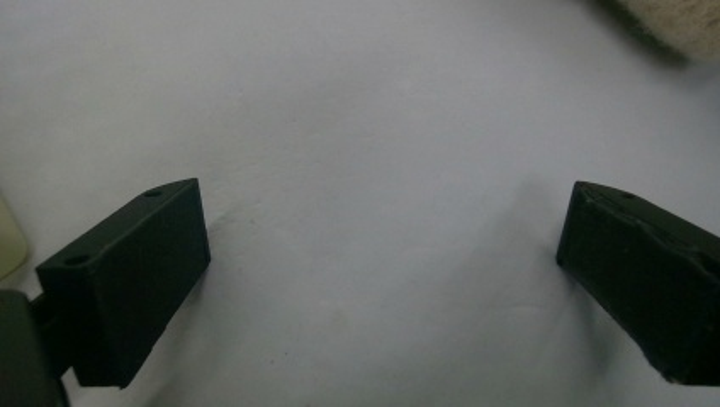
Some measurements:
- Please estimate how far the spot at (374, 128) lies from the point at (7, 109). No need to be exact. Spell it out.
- twelve centimetres
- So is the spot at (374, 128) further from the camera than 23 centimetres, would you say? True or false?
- false
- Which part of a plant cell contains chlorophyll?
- The chloroplast
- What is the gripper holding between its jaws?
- Nothing
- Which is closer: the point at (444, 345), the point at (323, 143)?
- the point at (444, 345)
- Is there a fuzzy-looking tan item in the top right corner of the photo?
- Yes, a fuzzy tan item is partly visible in the top right corner.
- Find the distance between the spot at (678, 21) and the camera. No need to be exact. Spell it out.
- twelve centimetres
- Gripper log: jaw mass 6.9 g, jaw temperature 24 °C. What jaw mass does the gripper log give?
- 6.9 g
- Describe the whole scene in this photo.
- Two dark gripper jaws reach in from the left and right over a plain, pale grey surface. A fuzzy tan item is partly visible in the top right corner, and a smooth pale yellowish item peeks in at the left edge. The middle of the surface is mostly empty, with faint shadows and a few tiny specks.
